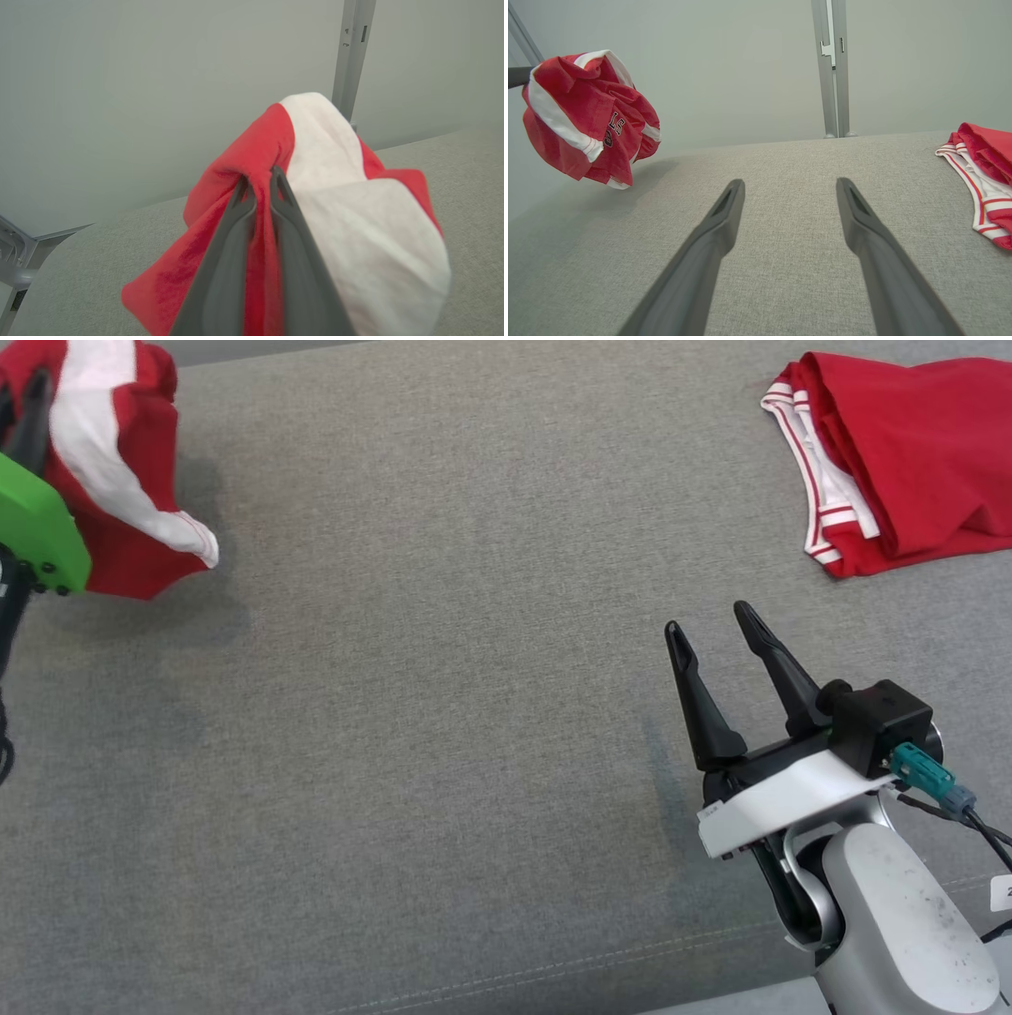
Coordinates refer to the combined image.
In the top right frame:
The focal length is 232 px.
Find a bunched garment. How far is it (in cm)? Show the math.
Location: (590, 117)
Edges: (547, 60), (631, 184)
Apparent span = √((631 − 547)² + (184 − 60)²) = 150 px
Actual span ≈ 18.0 cm
Depth = focal length × actual span / apparent span = 232 × 18.0 / 150 = 27.8 cm
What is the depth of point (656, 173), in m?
0.421
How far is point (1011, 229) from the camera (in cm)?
17.9
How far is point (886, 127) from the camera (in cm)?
67.3
